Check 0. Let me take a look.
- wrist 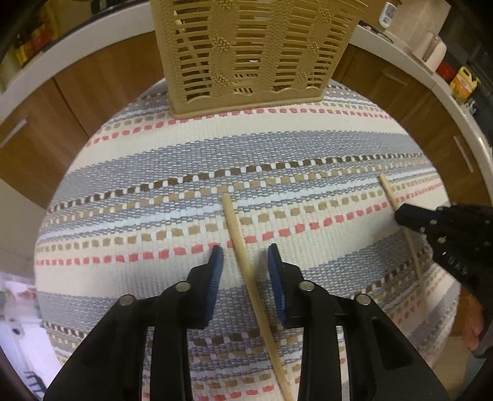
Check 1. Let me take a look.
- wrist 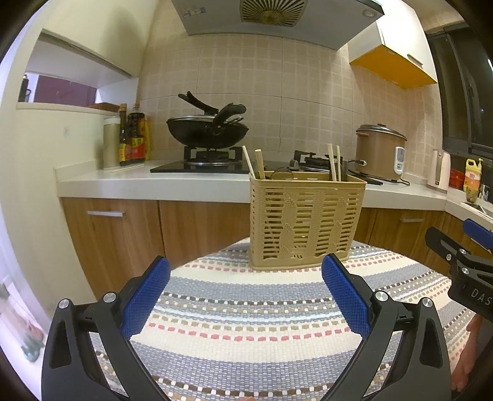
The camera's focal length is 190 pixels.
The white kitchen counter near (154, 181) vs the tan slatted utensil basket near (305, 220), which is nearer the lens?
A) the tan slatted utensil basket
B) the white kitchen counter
A) the tan slatted utensil basket

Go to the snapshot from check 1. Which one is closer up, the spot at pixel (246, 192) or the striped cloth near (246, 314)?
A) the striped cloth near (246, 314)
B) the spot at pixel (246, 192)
A) the striped cloth near (246, 314)

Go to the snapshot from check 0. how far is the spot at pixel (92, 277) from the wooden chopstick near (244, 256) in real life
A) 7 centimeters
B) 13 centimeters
B) 13 centimeters

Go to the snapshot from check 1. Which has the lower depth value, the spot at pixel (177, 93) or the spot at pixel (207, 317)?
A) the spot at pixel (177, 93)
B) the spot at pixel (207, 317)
B) the spot at pixel (207, 317)

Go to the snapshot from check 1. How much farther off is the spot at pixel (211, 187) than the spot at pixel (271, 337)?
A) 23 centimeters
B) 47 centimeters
A) 23 centimeters

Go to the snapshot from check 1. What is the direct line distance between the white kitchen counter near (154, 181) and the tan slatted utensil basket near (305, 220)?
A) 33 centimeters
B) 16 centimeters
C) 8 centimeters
A) 33 centimeters

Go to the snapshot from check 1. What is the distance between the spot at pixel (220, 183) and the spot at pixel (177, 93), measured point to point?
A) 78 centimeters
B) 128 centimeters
A) 78 centimeters

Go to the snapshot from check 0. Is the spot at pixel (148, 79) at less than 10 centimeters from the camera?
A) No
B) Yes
A) No

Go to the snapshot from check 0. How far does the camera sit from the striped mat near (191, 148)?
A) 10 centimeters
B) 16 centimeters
B) 16 centimeters

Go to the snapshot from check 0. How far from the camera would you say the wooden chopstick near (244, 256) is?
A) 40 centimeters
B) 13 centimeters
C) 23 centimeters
B) 13 centimeters

